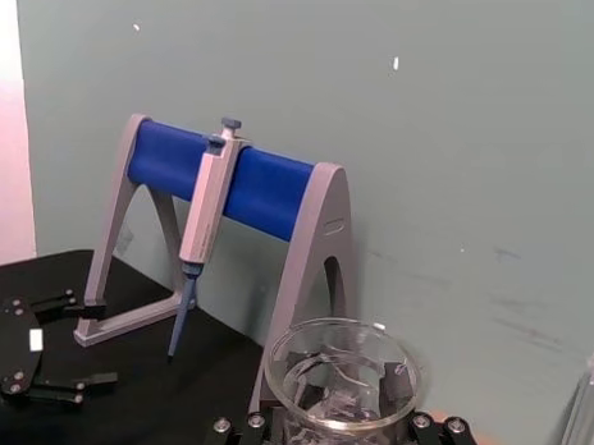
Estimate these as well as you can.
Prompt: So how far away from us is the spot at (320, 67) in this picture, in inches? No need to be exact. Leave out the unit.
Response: 20

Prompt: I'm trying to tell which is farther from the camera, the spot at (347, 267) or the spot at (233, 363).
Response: spot at (233, 363)

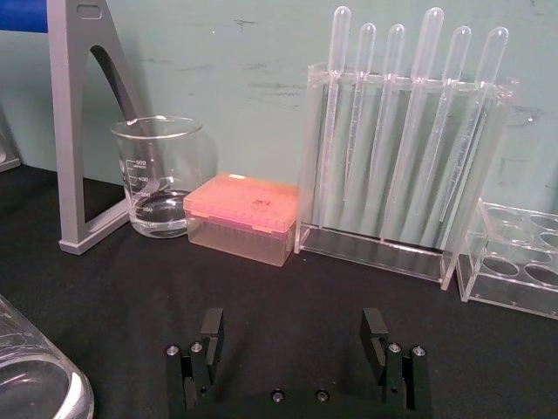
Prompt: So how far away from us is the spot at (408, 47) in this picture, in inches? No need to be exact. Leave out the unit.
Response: 12

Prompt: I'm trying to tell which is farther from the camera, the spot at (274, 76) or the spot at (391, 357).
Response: spot at (274, 76)

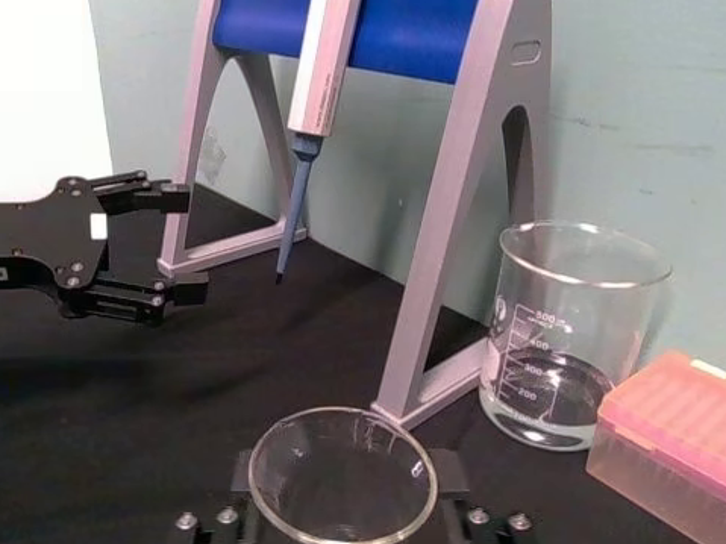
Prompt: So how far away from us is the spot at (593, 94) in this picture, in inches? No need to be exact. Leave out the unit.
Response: 15

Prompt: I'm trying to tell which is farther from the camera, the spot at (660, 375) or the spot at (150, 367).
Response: spot at (150, 367)

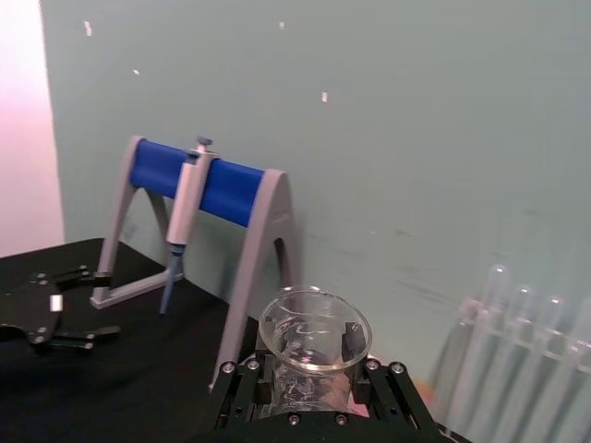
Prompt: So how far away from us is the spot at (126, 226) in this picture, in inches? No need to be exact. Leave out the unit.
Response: 32

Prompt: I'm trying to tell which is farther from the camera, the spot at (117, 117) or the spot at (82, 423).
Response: spot at (117, 117)

